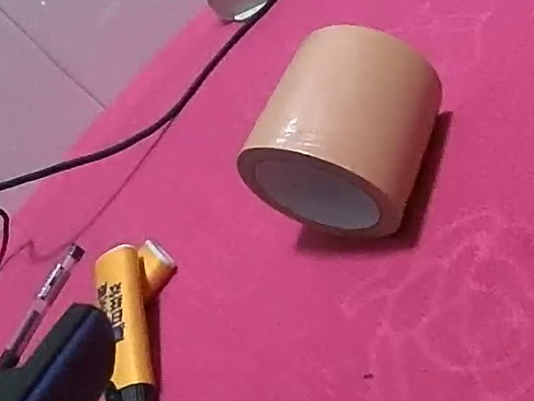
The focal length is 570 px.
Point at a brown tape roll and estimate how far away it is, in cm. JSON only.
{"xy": [333, 151], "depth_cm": 14.8}
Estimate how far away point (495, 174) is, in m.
0.163
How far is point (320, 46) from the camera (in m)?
0.171
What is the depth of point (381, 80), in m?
0.161
